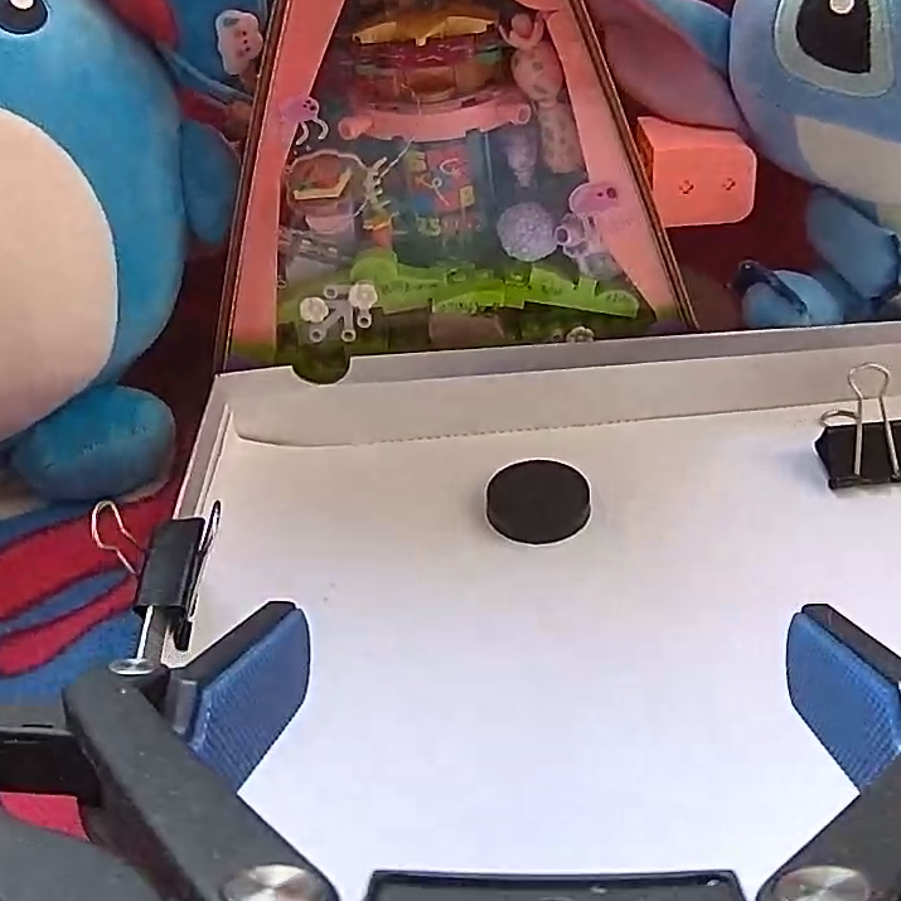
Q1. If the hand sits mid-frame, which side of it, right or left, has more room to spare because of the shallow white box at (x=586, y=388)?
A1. left

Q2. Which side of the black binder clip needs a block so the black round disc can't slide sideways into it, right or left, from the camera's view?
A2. left

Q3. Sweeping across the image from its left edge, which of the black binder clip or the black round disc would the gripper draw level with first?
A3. the black round disc

